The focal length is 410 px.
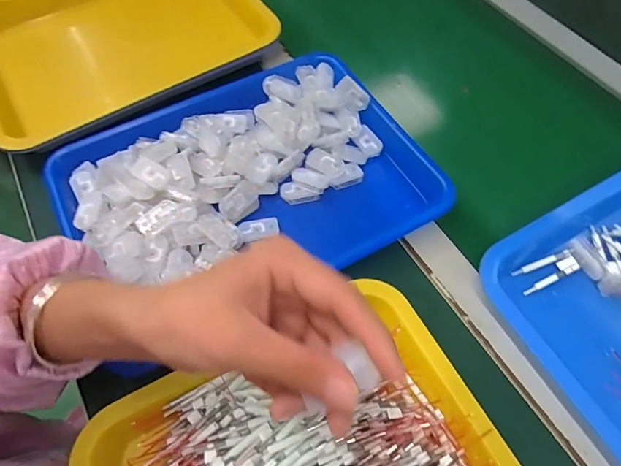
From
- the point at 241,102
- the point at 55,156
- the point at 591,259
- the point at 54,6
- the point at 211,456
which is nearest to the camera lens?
the point at 211,456

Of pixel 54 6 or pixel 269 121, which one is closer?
pixel 269 121

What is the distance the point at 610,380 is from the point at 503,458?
0.12 metres

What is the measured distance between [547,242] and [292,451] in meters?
0.28

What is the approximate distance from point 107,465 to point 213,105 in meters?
0.34

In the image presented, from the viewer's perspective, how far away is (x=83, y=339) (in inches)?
8.77

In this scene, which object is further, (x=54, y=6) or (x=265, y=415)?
(x=54, y=6)

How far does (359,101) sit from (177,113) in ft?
0.63

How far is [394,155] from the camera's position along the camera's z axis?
42.4 centimetres

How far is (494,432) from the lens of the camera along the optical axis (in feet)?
0.91

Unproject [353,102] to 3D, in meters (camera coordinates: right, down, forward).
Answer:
(0.046, -0.138, 0.433)

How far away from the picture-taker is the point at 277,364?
167 millimetres

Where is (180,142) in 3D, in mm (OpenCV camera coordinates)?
(-127, -88, 400)

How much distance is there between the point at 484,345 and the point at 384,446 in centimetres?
12.4

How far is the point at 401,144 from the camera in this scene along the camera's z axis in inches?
16.36

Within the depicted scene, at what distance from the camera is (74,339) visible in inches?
8.95

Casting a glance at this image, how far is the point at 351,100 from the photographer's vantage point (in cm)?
43.3

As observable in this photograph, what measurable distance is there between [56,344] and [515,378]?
0.33 meters

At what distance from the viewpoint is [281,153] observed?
15.97 inches

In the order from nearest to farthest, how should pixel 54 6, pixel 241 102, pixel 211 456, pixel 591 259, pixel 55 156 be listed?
pixel 211 456
pixel 591 259
pixel 55 156
pixel 241 102
pixel 54 6

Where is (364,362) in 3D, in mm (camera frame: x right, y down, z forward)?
(23, 57, 179)

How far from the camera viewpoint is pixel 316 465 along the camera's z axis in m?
0.28

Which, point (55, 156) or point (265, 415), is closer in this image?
point (265, 415)
